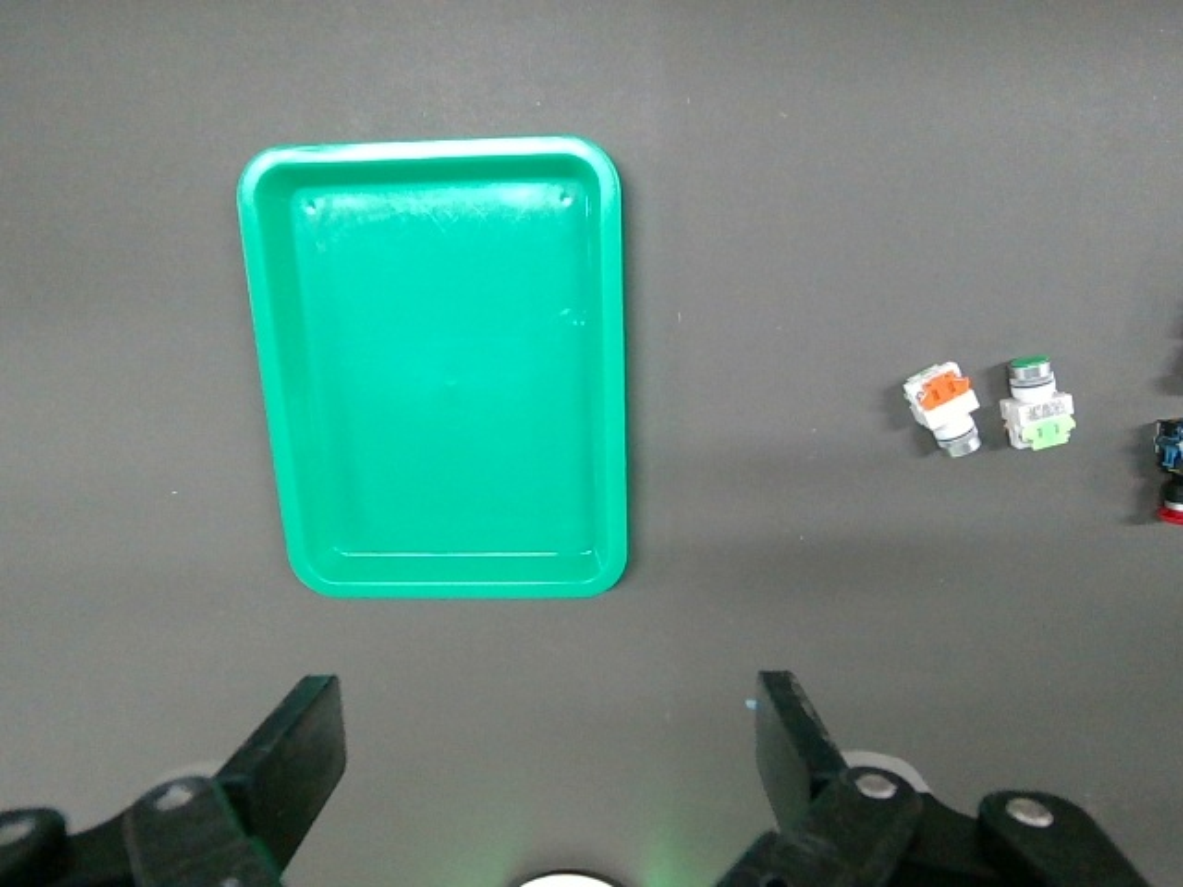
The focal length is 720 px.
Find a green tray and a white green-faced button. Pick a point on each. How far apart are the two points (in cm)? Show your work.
Green tray: at (444, 372), depth ≈ 54.1 cm
White green-faced button: at (1037, 407), depth ≈ 49.8 cm
Difference across the image ≈ 42.5 cm
Depth difference = 54.1 - 49.8 = 4.3 cm
Distance = √(difference across the image² + depth difference²) = √(42.5² + 4.3²) = 42.7 cm
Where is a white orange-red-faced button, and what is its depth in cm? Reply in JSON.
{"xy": [939, 396], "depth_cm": 49.9}
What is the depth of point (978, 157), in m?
0.484
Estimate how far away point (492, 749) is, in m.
0.624
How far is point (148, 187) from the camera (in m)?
0.516
